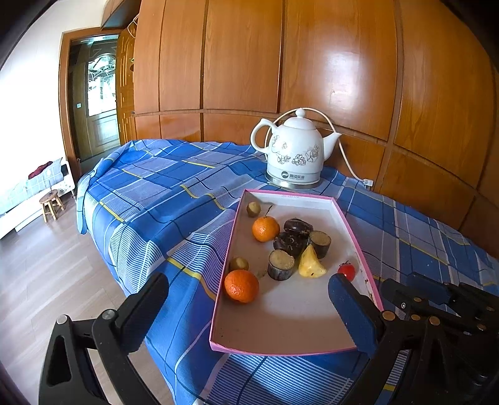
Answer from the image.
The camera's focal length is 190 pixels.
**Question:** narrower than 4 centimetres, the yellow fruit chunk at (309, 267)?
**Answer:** Yes

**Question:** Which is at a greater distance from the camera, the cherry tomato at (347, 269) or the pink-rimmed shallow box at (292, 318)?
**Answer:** The cherry tomato

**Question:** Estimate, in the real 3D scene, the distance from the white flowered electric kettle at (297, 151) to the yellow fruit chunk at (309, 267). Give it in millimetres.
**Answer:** 290 millimetres

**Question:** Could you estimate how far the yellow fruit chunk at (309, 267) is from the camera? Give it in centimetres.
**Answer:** 22.0 centimetres

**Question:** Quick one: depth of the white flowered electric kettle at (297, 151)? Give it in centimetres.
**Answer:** 41.3 centimetres

